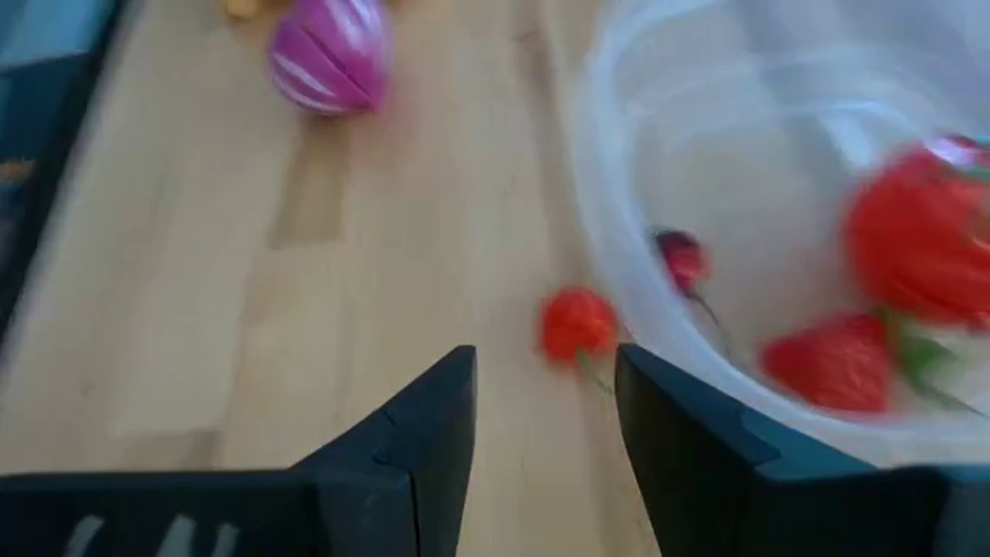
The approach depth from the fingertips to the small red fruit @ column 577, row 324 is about 5 cm.
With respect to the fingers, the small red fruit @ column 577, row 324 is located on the right.
